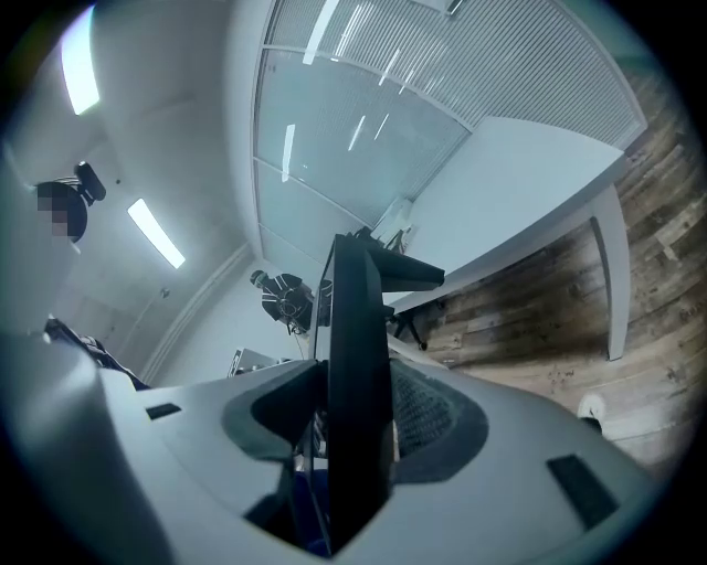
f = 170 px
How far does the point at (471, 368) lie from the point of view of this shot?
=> 78.7 cm.
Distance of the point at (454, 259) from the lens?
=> 29.8 cm.
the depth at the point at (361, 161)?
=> 110.7 cm.
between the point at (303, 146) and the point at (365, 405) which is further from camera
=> The point at (303, 146).
